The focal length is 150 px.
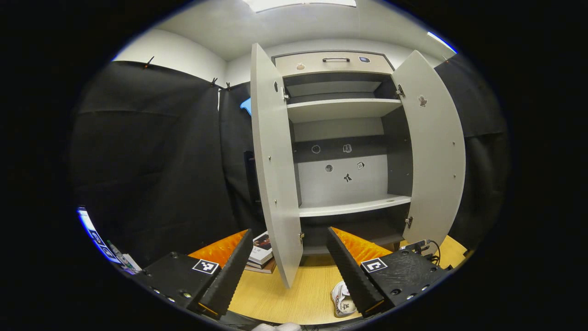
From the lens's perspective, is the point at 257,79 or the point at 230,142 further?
the point at 230,142

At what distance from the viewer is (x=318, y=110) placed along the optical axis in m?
0.58

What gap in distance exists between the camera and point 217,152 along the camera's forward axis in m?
1.04

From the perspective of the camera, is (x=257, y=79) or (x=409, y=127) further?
(x=409, y=127)

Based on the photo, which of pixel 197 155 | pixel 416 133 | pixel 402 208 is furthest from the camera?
pixel 197 155

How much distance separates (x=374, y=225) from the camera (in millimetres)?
621

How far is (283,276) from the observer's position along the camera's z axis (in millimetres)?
259

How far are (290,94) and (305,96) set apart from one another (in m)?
0.10

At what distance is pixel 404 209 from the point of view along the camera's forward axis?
1.613 feet

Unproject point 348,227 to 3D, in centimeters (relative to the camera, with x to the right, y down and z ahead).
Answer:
(28.8, 35.3, 66.5)

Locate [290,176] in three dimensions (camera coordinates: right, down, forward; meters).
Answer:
(-0.008, 0.031, 0.445)

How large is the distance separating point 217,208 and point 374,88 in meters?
1.37

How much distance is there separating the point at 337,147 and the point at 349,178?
0.671 ft

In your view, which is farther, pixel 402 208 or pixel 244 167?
pixel 244 167

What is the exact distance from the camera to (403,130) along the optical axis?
486 millimetres

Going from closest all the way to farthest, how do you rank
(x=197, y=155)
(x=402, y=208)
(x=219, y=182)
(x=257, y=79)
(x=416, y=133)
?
(x=257, y=79) → (x=416, y=133) → (x=402, y=208) → (x=197, y=155) → (x=219, y=182)

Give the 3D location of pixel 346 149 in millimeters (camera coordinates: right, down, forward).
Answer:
(293, -109, 765)

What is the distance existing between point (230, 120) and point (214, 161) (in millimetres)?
422

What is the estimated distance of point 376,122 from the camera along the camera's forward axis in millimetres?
721

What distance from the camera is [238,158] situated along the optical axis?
1.12m

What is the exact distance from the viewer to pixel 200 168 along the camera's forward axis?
870 mm

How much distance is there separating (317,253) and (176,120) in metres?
1.15

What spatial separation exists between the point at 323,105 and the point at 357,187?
53.6 centimetres
